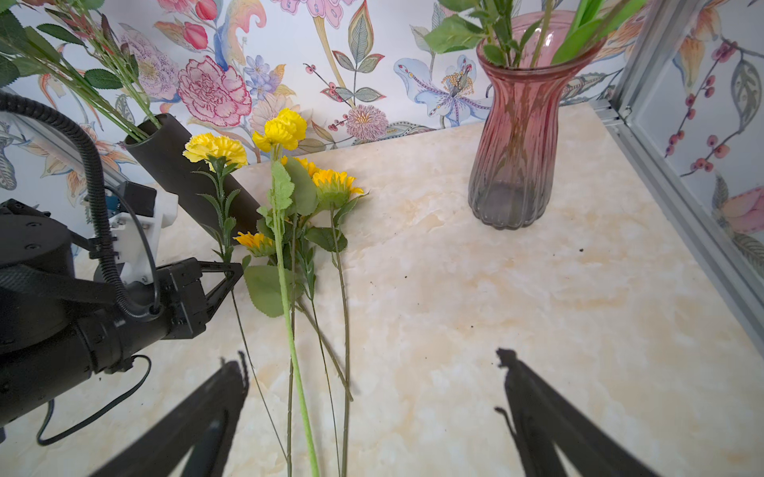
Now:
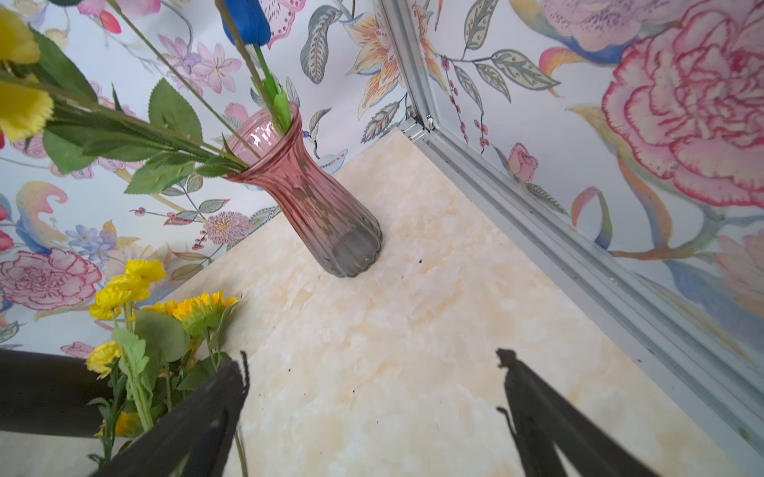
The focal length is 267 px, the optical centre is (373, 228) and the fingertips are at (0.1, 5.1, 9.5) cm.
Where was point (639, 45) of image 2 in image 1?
out of view
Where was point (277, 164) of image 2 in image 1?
[536, 83]
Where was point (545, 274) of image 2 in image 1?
[746, 334]
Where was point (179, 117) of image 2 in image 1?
out of view
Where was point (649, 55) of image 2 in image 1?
out of view
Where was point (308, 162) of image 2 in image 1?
[555, 97]
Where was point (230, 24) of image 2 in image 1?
out of view
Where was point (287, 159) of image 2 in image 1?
[546, 85]
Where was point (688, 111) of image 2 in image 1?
out of view
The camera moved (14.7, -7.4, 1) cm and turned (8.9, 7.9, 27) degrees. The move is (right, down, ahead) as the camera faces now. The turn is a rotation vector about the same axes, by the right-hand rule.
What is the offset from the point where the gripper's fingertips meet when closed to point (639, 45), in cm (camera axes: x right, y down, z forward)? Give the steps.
Same point in image 1: out of view, so can't triangulate
Depth ≈ 17.6 cm
Right of the camera ≈ 17.7 cm
Down from the camera ≈ -11.3 cm
From the fingertips = (right, down, depth) − fingertips = (17.7, -11.3, 17.6) − (0.1, 5.1, 9.5) = (17.6, -16.4, 8.1) cm
Between the fingers? no
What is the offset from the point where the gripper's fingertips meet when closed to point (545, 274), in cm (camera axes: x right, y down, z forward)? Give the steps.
Same point in image 1: (746, 334)
Lens distortion: small
With the camera's turn undone = (746, 334) rotated by (-8.9, -7.9, -27) degrees = (675, 208)
Shift in x = 675 − 545 = 130 px
Pixels from centre = 675 − 373 = 302 px
Depth = (focal length × move right − pixels from centre × move ahead) / shift = (267 × 14.7 − 302 × 1) / 130 = (3924.9 − 302) / 130 = 3622.9 / 130 = 27.9 cm
Right of the camera ≈ 18.1 cm
Down from the camera ≈ 4.5 cm
From the fingertips = (right, down, depth) − fingertips = (18.1, 4.5, 27.9) − (0.1, 5.1, 9.5) = (18.0, -0.6, 18.4) cm
Between the fingers? no
